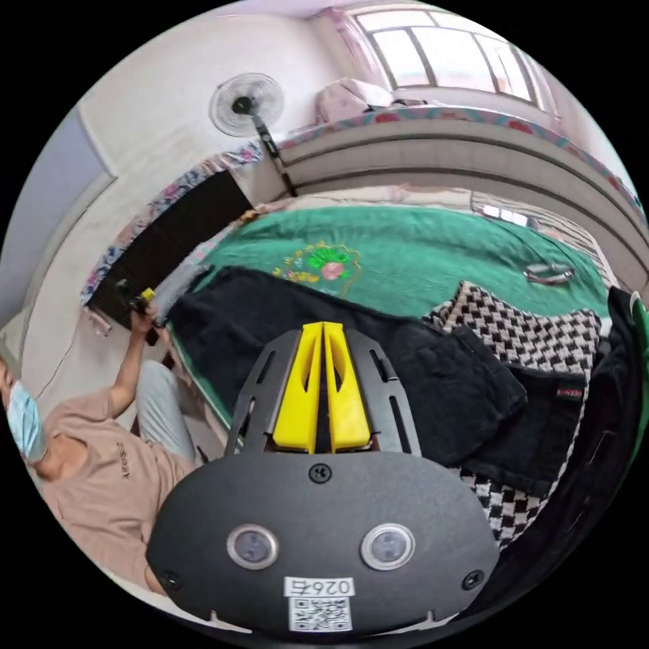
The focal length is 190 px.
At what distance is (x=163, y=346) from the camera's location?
1291 mm

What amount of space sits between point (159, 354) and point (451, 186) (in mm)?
2692

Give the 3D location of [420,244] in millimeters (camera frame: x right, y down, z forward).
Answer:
(256, -230, 459)

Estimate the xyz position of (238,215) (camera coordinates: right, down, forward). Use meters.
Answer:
(-0.746, -0.951, 1.346)

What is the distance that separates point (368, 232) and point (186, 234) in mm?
1353

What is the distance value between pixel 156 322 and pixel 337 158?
69.28 inches

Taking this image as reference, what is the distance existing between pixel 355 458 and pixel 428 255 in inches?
20.05

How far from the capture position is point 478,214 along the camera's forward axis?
0.447m

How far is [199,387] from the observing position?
46.8 centimetres

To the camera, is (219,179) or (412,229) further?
(219,179)

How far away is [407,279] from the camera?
410 mm

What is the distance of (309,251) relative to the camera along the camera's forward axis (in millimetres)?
631

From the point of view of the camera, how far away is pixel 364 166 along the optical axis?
119.0 centimetres

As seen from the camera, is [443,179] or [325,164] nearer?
[443,179]

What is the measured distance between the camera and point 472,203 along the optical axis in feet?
1.590

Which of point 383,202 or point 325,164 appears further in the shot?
point 325,164

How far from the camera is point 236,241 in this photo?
3.354ft

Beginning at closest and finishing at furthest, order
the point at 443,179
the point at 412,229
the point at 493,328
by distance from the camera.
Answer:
the point at 493,328
the point at 412,229
the point at 443,179

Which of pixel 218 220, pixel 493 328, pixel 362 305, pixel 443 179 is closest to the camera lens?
pixel 493 328

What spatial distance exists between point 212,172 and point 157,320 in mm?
1179

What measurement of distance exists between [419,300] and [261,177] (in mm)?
1900

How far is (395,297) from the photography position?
0.398 metres

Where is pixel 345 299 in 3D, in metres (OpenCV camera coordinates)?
(0.045, -0.070, 0.451)
